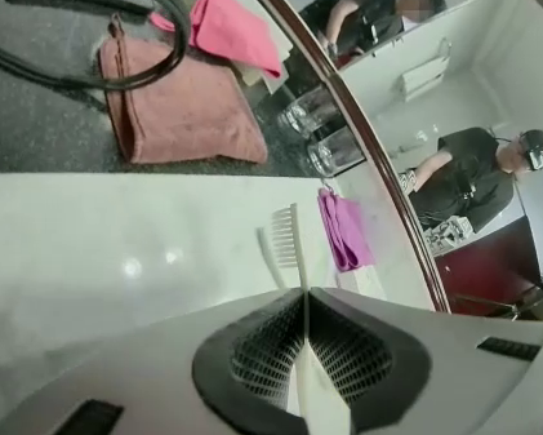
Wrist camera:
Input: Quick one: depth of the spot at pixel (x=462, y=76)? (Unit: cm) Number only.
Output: 92.9
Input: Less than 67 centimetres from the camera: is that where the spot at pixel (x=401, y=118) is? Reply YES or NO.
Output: NO
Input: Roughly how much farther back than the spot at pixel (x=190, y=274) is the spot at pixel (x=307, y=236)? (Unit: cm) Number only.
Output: 12.8
